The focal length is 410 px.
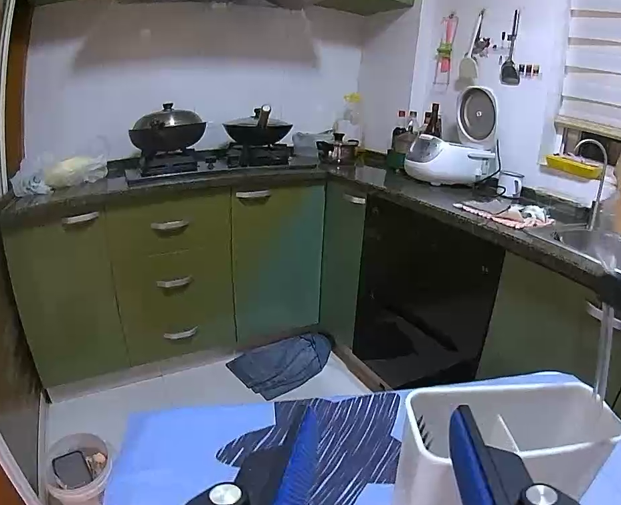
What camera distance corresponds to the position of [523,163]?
1420 millimetres

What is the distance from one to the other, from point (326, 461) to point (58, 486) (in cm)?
98.8

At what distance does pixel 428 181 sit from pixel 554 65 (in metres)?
0.698

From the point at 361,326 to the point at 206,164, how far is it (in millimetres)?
901

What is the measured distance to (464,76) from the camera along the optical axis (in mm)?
1622

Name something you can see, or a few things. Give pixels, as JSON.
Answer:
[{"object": "white caddy", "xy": [510, 442]}]

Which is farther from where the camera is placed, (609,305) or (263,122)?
(263,122)

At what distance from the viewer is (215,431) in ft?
1.347

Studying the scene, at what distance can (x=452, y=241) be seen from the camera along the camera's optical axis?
1.097 m

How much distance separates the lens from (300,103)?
208.3 cm

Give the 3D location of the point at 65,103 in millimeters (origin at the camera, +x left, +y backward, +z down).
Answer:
(1122, -1536, -702)

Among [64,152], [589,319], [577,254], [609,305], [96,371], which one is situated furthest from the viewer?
[64,152]

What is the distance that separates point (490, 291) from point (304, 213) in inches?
34.42

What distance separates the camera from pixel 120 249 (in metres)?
1.364

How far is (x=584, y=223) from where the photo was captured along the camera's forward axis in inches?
44.60

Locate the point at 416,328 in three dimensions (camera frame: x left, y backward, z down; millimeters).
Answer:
(-342, -1287, 244)

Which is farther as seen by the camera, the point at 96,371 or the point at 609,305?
the point at 96,371

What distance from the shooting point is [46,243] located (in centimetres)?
121.7
